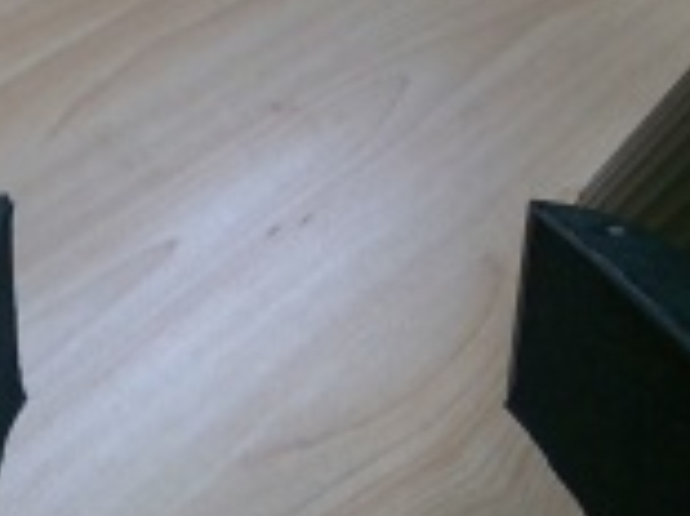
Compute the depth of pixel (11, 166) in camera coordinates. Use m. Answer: about 0.257 m
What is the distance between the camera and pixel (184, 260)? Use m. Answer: about 0.262 m
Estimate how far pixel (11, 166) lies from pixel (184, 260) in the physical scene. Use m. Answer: about 0.055 m
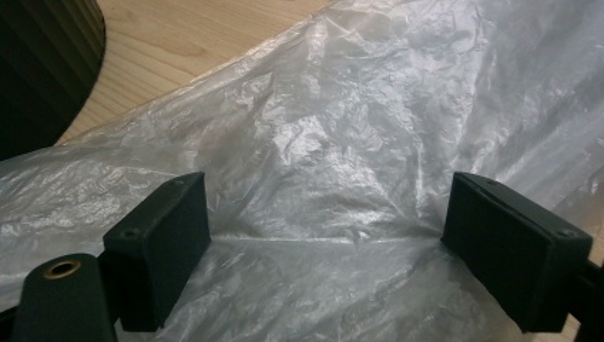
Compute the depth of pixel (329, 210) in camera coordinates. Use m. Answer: about 0.108 m
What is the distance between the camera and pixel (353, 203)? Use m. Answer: about 0.109 m
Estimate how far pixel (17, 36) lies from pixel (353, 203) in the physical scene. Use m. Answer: about 0.129 m
